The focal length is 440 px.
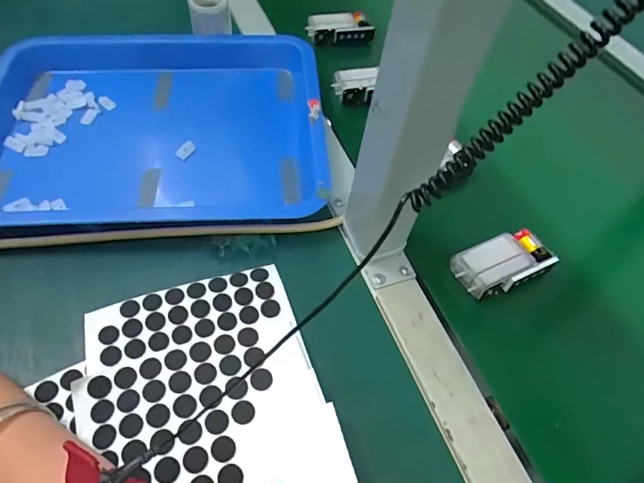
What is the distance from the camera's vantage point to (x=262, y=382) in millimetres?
290

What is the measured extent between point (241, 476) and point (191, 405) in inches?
2.14

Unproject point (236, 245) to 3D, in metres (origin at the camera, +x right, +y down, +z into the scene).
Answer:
(-0.073, 0.004, 0.376)

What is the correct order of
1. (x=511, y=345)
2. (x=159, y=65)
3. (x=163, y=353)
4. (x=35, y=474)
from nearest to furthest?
(x=35, y=474), (x=163, y=353), (x=159, y=65), (x=511, y=345)

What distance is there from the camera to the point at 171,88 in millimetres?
516

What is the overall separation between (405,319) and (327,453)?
12.4 cm

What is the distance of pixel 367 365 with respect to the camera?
0.33 meters

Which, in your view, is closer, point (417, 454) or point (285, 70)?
point (417, 454)

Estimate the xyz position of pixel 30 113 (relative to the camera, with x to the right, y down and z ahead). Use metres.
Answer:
(-0.299, -0.131, 0.446)

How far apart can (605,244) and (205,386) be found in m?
0.63

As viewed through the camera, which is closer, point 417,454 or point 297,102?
point 417,454

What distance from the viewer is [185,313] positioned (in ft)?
1.09

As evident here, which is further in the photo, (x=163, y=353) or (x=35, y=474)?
(x=163, y=353)

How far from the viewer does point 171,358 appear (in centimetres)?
29.9

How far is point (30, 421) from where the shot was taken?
0.797 ft

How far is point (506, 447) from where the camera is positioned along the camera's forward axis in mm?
300

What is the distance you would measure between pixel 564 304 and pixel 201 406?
647 millimetres

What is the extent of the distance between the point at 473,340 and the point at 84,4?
886 millimetres

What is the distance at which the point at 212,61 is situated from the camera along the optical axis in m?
0.51

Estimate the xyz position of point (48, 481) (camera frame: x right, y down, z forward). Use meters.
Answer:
(-0.143, 0.125, 0.223)

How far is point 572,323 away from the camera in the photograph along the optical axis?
2.409 feet

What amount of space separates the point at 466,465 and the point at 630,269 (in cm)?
53.2

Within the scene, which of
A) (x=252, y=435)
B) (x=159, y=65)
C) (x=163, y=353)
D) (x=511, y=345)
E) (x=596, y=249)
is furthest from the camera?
(x=511, y=345)
